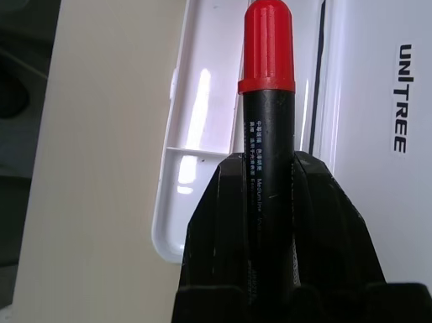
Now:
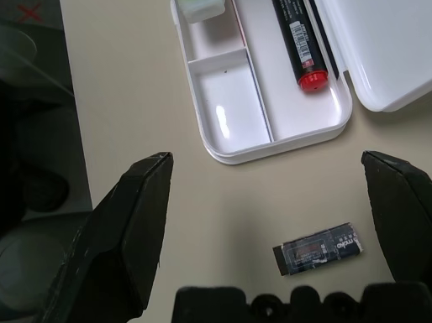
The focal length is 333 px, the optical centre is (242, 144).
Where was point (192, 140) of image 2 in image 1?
[145, 220]
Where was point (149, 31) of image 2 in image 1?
[142, 87]
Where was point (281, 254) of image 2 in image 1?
out of view
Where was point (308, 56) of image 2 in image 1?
hidden
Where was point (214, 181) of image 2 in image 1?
[150, 268]
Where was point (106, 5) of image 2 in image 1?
[108, 38]
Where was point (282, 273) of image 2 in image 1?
out of view
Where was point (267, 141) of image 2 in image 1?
hidden
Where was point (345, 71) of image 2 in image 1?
hidden
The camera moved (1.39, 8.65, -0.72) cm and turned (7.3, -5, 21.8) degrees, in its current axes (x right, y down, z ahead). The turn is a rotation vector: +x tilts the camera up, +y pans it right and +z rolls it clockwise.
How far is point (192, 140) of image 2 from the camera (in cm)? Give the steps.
In image 1: (145, 220)
Lens distortion: small
Without the rotation = (145, 220) rotated by (-7.3, 5, -21.8) degrees = (216, 290)
Disparity in y = 290 − 140 = 150 px
Pixels from centre = 290 − 144 = 146 px
Depth = (focal length × move down − pixels from centre × move ahead) / disparity = (333 × 8.65 − 146 × (-0.72)) / 150 = (2880.45 − (-105.12)) / 150 = 2985.57 / 150 = 19.9 cm
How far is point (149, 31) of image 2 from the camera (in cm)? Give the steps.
In image 1: (142, 87)
Lens distortion: small
Without the rotation = (142, 87) rotated by (-7.3, 5, -21.8) degrees = (167, 164)
Disparity in y = 164 − 31 = 133 px
Pixels from centre = 164 − 144 = 20 px
Depth = (focal length × move down − pixels from centre × move ahead) / disparity = (333 × 8.65 − 20 × (-0.72)) / 133 = (2880.45 − (-14.4)) / 133 = 2894.85 / 133 = 21.8 cm
